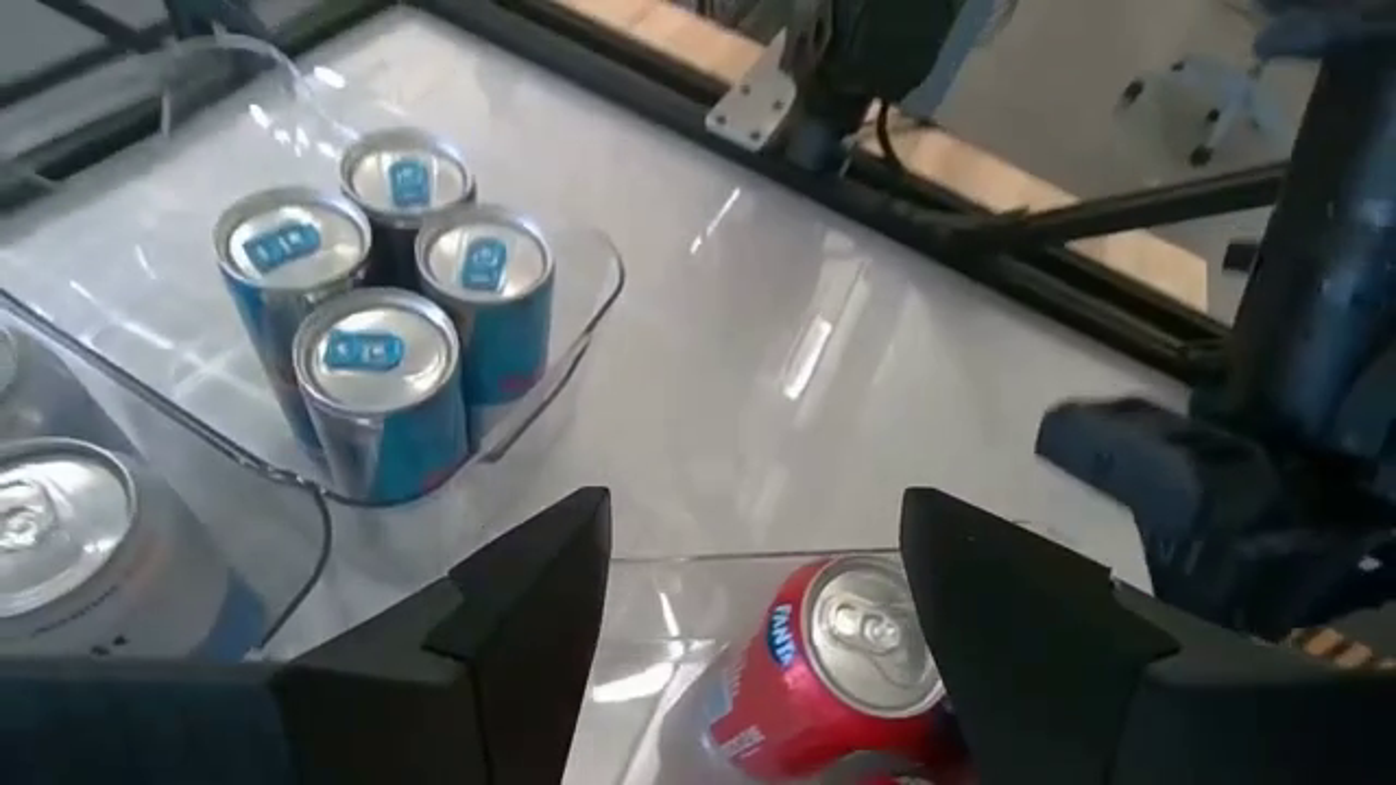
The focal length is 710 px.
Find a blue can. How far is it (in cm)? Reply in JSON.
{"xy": [487, 269], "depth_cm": 24.0}
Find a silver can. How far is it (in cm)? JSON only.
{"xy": [404, 175], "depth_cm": 25.1}
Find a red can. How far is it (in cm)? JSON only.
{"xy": [832, 694], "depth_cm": 20.8}
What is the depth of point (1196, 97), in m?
2.58
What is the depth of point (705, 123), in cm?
55.1
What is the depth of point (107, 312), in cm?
37.0
